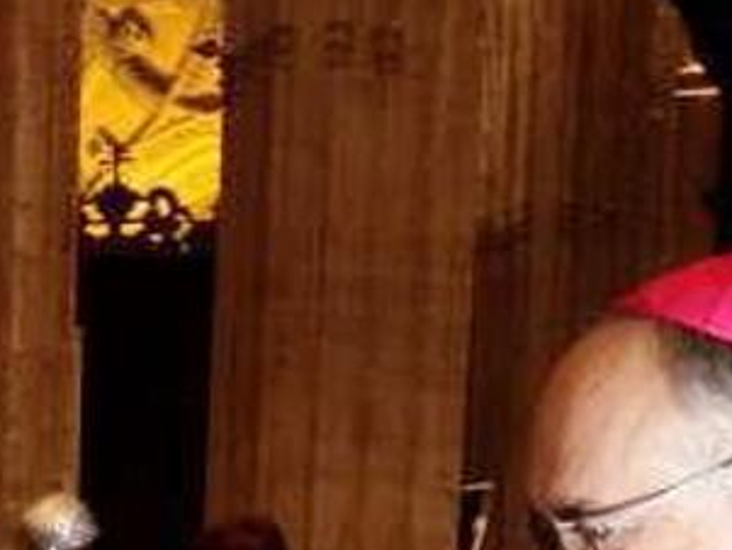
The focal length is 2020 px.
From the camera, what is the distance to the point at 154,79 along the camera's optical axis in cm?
2454

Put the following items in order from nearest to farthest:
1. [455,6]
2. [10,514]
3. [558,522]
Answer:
[558,522] → [10,514] → [455,6]

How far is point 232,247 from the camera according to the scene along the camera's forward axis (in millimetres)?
12812

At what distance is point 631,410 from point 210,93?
22.8m

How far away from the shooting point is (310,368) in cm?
1214

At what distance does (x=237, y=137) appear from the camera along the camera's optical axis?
13.0 meters

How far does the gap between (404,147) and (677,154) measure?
322 inches

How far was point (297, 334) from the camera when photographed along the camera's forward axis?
12288 millimetres

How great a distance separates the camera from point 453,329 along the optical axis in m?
12.5

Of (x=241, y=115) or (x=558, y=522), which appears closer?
(x=558, y=522)

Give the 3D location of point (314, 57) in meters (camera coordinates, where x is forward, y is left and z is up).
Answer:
(12.46, 0.31, 1.34)

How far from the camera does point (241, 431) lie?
1249 centimetres

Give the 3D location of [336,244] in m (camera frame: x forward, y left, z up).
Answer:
(12.24, 0.18, 0.18)

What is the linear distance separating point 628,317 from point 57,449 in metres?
8.76

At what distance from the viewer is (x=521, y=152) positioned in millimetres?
20771

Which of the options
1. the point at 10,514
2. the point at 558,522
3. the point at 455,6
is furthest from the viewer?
the point at 455,6

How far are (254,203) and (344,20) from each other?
1.30 m

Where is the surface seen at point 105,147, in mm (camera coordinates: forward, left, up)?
(24541, 3174, 1567)

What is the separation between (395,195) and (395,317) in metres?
0.75

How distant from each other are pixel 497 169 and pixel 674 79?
2.34 metres

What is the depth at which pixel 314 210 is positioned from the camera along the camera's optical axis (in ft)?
40.6

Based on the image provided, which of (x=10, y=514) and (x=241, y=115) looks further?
(x=241, y=115)
